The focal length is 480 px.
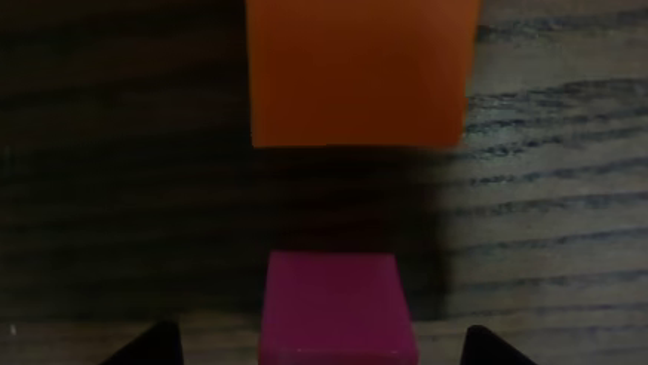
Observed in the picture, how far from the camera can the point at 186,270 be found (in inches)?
3.93

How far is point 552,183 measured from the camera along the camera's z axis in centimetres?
9.3

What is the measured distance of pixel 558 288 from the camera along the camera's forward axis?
0.344 feet

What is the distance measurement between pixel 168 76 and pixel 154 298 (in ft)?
0.162

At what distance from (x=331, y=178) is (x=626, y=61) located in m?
0.055

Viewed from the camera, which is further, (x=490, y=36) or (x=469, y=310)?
(x=469, y=310)

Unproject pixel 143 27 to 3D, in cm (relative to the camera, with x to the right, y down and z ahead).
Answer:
(-2.9, -2.5, 7.7)

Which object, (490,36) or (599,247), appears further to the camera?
(599,247)

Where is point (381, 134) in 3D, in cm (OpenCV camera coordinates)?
(0.7, -0.6, 6.2)

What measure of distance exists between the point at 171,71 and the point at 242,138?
0.055 ft

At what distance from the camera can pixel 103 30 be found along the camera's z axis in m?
0.077

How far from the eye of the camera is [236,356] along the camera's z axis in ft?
0.365

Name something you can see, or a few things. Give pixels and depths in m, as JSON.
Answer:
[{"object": "orange cube", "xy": [358, 25], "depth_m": 0.055}, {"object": "pink cube", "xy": [337, 339], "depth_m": 0.076}]

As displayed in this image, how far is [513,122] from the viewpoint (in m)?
0.087

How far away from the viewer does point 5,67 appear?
79 millimetres

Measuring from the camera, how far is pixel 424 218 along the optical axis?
96 millimetres

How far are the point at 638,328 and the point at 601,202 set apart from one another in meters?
0.038
